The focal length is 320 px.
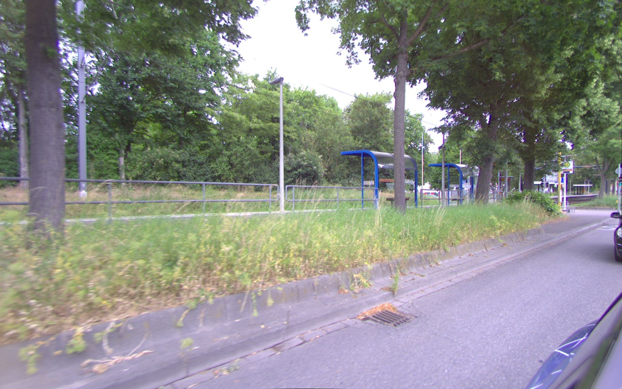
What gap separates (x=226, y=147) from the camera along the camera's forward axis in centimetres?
2256

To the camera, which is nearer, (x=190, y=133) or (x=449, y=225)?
(x=449, y=225)

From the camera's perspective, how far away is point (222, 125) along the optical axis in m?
21.8

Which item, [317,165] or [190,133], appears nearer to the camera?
[190,133]

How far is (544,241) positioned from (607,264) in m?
2.84

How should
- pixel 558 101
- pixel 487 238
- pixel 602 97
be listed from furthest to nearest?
pixel 602 97 > pixel 558 101 > pixel 487 238

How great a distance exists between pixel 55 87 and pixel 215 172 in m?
17.6

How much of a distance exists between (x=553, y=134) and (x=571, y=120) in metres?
1.04

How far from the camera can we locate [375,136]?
32814 mm

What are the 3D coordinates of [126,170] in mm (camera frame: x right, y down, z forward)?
(-10823, -1158, 19254)

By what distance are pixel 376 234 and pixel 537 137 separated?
16.9 meters

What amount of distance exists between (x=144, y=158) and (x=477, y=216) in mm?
17839

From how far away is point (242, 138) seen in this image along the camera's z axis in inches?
871

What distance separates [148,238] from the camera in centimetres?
372

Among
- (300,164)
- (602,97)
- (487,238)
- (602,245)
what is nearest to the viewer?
(487,238)

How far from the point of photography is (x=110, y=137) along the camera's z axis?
1835 centimetres

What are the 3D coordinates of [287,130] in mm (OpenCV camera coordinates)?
(-1792, -5374, 30025)

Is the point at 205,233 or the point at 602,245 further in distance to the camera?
the point at 602,245

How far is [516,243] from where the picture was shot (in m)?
8.78

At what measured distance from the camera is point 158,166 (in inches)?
766

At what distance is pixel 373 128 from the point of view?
103 feet

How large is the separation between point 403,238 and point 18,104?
61.9 feet

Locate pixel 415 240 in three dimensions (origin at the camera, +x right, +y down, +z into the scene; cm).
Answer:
(208, 91, 614)
